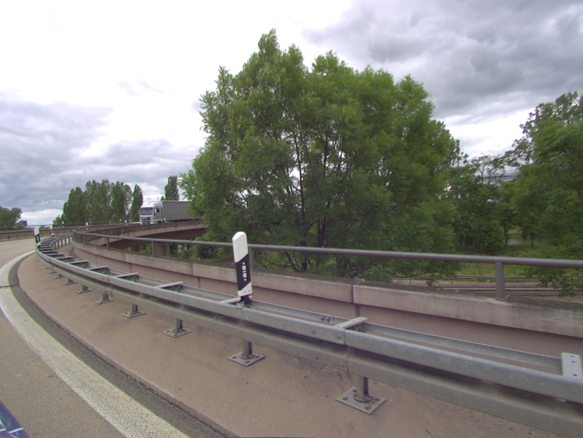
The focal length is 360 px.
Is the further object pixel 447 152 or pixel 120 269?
pixel 447 152

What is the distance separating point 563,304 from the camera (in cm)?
1873

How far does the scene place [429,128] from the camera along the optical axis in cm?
900

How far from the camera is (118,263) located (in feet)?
28.2

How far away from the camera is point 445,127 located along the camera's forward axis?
31.8 feet

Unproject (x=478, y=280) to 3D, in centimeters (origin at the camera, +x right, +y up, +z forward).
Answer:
(2072, -664, 4137)

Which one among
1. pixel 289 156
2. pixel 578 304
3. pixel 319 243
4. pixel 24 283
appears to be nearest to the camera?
pixel 319 243

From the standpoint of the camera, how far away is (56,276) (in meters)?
9.15

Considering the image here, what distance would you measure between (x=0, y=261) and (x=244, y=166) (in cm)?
1374

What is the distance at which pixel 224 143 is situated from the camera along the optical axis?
8.11 metres

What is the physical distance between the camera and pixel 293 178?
664 centimetres

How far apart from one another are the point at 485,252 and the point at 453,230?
5.94 m

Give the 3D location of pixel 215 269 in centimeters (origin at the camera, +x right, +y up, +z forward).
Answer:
(-1434, -920, 6796)

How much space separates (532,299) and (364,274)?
16.6m

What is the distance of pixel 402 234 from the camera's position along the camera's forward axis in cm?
775

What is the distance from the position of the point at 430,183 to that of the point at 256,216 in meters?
4.64

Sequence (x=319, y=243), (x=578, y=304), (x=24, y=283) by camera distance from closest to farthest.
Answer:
(x=319, y=243)
(x=24, y=283)
(x=578, y=304)

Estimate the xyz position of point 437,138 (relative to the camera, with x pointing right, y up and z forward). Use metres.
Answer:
(3.83, 2.07, 9.78)

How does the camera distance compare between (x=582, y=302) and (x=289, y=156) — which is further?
(x=582, y=302)

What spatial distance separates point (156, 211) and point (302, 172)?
51.9 meters

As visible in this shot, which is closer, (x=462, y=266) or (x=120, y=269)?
(x=120, y=269)

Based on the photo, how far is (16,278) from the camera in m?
9.77

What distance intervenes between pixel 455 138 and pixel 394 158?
247 centimetres
